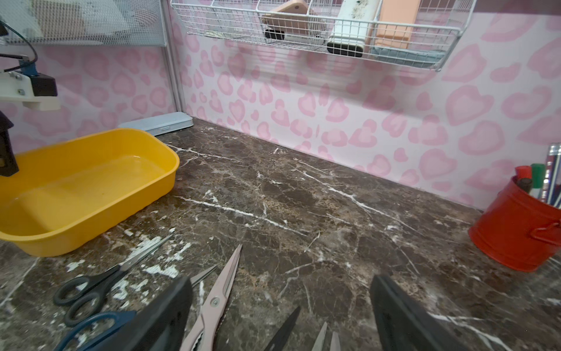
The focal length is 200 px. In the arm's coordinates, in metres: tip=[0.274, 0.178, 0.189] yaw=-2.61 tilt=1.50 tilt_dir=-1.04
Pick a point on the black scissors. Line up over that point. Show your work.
Black scissors: pixel (100, 283)
Where the gripper would land: below the image
Gap right in the image ≈ -0.224 m
Gap up in the image ≈ 0.093 m
Image right, in the arm's axes = (cos(yaw), sin(yaw)) = (cos(-2.61), sin(-2.61)) = (-0.862, -0.507)
Image up, in the arm's axes = (-sin(yaw), cos(yaw)) = (0.507, -0.862)
Move = gap right × image right + gap up × image up = -0.224 × (-0.862, -0.507) + 0.093 × (0.507, -0.862) = (0.240, 0.033) m
Target = tip + move = (0.274, 0.178) + (0.240, 0.033) = (0.514, 0.211) m
Distance to move = √(0.240² + 0.033²) = 0.242 m
Lined up before moving (within 0.02 m)? 0.242 ≥ 0.02, so no
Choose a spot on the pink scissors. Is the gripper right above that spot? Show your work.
Pink scissors: pixel (201, 329)
Where the gripper would land: below the image
Gap right in the image ≈ -0.079 m
Gap up in the image ≈ 0.052 m
Image right, in the arm's axes = (cos(yaw), sin(yaw)) = (cos(-2.61), sin(-2.61)) = (-0.862, -0.507)
Image up, in the arm's axes = (-sin(yaw), cos(yaw)) = (0.507, -0.862)
Move = gap right × image right + gap up × image up = -0.079 × (-0.862, -0.507) + 0.052 × (0.507, -0.862) = (0.094, -0.005) m
Target = tip + move = (0.274, 0.178) + (0.094, -0.005) = (0.368, 0.173) m
Distance to move = √(0.094² + (-0.005)²) = 0.094 m
Lined up (within 0.02 m)? 0.094 ≥ 0.02, so no
